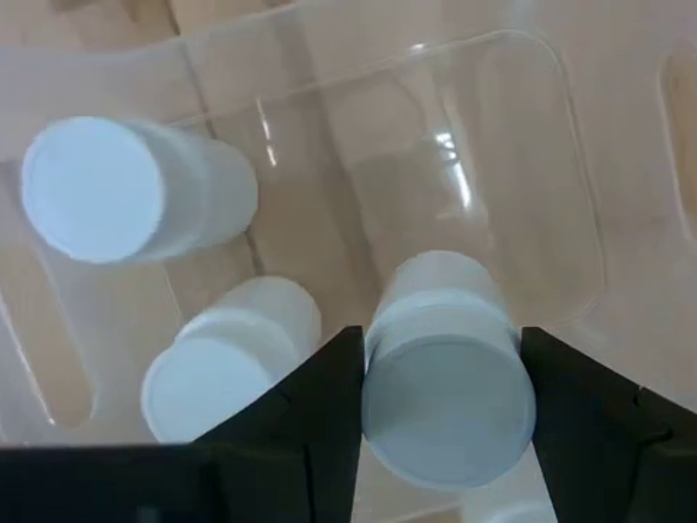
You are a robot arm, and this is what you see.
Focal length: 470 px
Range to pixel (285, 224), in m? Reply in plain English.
Pixel (285, 224) sits 0.192 meters from the camera.
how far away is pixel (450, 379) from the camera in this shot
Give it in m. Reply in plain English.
Pixel (450, 379) has a depth from the camera of 0.090 meters.
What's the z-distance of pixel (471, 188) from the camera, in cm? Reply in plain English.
Pixel (471, 188) lies at roughly 18.4 centimeters from the camera.
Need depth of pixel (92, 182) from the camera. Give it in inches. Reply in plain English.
Along the camera's viewing axis, pixel (92, 182) is 4.7 inches out.
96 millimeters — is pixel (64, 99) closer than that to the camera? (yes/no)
No
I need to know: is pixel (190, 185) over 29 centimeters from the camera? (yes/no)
No
